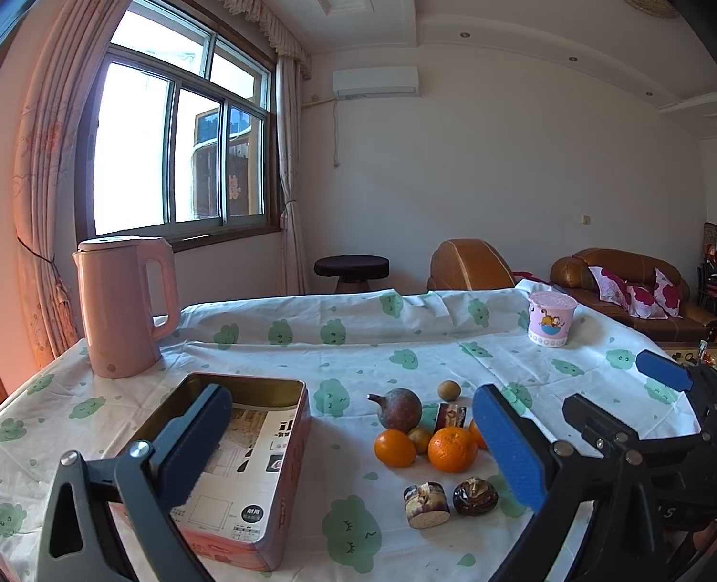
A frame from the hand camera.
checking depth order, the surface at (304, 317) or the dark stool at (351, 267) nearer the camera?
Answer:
The surface at (304, 317).
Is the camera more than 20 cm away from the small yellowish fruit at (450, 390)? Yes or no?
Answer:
Yes.
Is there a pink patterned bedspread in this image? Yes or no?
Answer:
No.
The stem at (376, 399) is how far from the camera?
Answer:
27.7 cm.
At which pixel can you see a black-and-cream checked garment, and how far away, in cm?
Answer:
Not visible.
